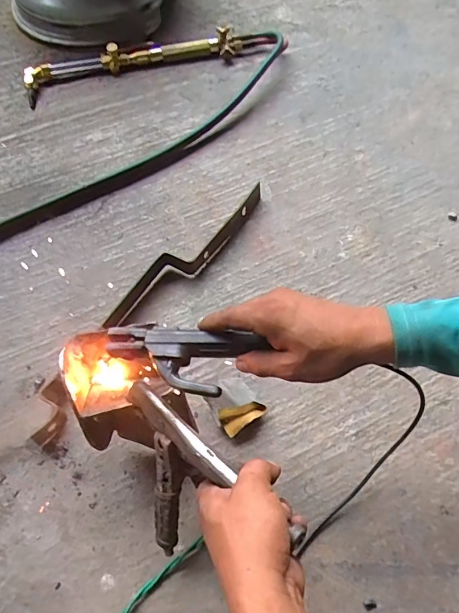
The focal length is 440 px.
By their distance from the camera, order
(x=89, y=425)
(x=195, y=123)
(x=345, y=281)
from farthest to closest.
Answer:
(x=195, y=123) > (x=345, y=281) > (x=89, y=425)

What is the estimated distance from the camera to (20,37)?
98.4 cm

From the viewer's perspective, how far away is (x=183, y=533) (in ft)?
1.659

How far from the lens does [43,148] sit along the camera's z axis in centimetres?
82.2

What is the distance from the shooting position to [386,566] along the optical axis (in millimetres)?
488

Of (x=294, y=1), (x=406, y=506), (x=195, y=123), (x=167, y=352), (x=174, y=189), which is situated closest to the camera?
(x=167, y=352)

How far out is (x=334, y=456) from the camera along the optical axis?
1.792 ft

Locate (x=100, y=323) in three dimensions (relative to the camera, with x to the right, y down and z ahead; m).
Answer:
(-0.193, 0.025, 0.649)

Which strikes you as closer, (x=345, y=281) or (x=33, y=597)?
(x=33, y=597)

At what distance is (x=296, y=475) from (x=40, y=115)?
815 millimetres

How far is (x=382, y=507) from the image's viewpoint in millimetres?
516

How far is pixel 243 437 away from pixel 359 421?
0.152m

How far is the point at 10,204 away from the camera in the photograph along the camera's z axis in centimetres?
76.0

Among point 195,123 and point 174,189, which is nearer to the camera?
point 174,189

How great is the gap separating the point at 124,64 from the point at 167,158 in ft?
0.868

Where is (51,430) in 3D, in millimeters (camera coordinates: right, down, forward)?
(-230, 161, 563)

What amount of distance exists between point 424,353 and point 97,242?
1.761ft

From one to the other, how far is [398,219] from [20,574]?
2.357 feet

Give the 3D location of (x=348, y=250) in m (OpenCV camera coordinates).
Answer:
(0.188, -0.088, 0.688)

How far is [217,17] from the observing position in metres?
0.962

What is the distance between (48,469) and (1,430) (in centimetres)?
8.8

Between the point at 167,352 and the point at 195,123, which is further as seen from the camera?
the point at 195,123

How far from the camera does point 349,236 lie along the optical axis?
69.9 cm
